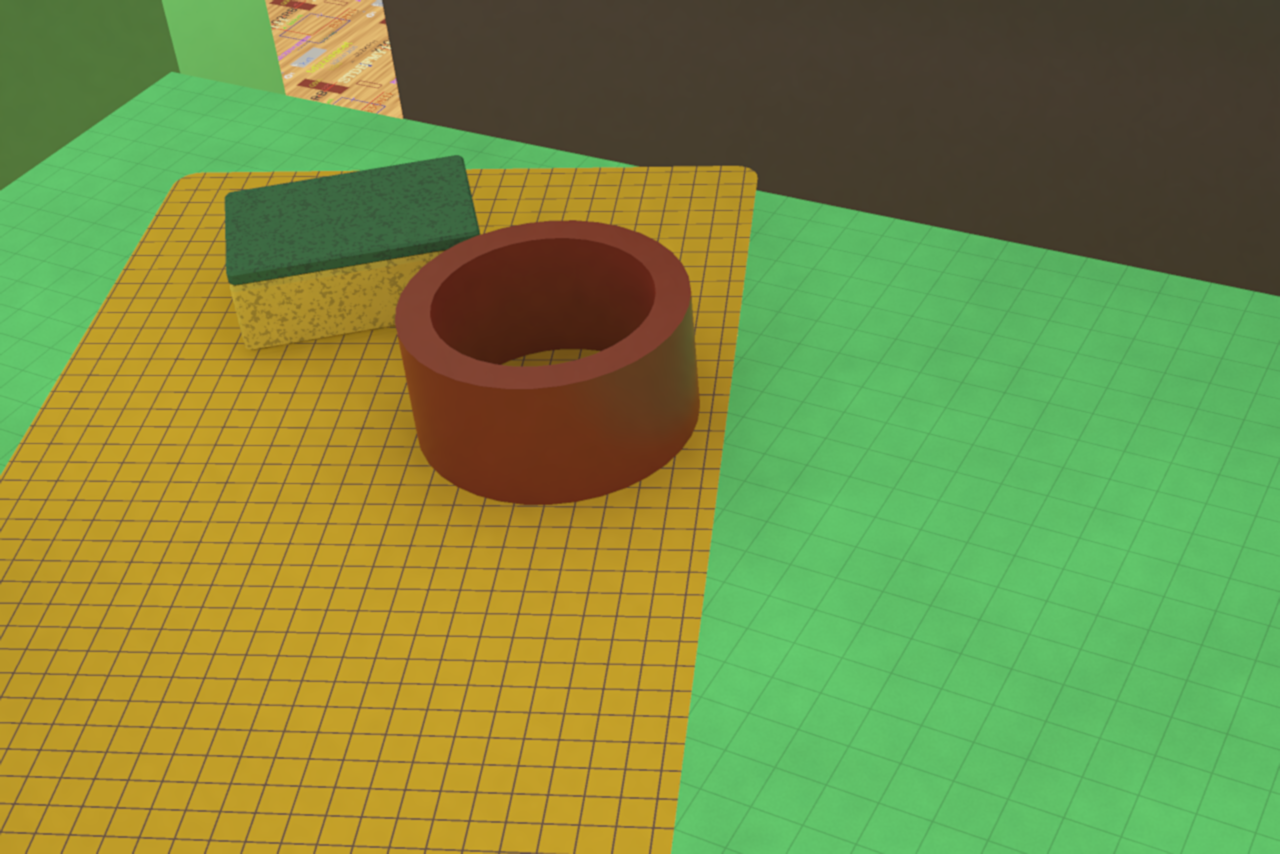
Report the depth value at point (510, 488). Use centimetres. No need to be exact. 62 cm.
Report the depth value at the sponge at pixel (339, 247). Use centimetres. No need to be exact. 69 cm.
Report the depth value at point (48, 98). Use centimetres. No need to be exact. 216 cm.
